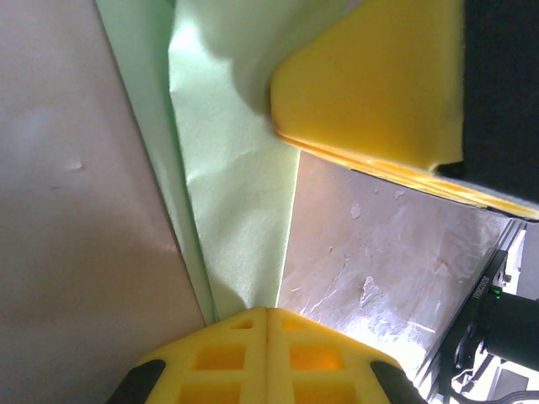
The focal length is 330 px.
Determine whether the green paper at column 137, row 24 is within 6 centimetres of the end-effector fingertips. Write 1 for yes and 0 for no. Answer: 0
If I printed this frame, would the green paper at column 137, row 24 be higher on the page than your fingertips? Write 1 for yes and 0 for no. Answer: 1
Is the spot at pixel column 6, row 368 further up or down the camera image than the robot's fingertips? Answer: down
